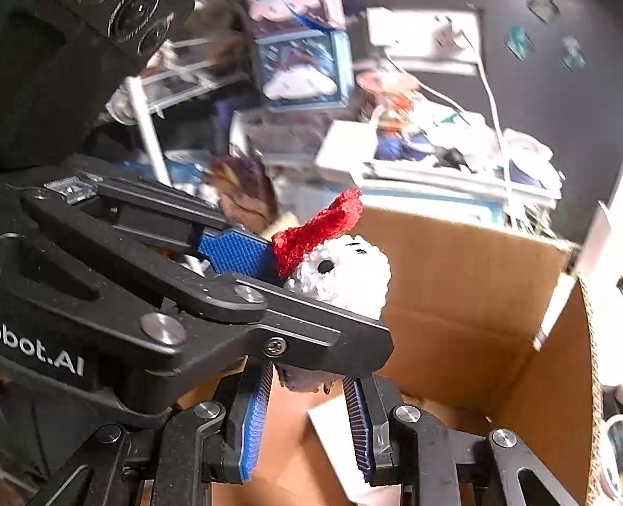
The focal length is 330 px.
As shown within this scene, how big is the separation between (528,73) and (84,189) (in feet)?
1.51

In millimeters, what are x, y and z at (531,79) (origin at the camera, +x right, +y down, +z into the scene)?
(281, -224, 304)

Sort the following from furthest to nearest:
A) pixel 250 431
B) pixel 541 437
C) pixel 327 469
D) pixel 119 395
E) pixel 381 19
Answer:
pixel 381 19
pixel 327 469
pixel 541 437
pixel 250 431
pixel 119 395

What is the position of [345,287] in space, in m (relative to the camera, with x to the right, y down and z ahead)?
(0.010, 0.010, 0.098)

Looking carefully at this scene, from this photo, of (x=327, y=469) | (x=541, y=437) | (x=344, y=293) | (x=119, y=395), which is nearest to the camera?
(x=119, y=395)

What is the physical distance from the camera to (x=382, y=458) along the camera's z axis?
0.219 ft

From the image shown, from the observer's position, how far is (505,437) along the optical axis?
0.06m

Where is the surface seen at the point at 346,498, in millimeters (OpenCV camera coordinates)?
(27, 181, 192)

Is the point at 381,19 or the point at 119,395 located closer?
the point at 119,395

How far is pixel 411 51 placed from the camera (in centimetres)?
35.9

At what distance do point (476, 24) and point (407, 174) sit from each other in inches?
9.61

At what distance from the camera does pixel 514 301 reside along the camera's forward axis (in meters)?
0.17

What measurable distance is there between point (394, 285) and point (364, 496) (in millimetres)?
157

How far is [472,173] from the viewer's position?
27.0cm

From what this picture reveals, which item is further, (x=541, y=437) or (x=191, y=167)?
(x=191, y=167)

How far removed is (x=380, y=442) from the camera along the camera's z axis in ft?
0.23

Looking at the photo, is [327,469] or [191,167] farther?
[191,167]

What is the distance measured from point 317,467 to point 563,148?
0.47m

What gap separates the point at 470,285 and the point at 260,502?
163 mm

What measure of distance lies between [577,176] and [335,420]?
44.4 centimetres

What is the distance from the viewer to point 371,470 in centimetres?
6.6

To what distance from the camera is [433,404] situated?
0.793 ft

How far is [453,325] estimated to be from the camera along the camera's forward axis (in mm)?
196
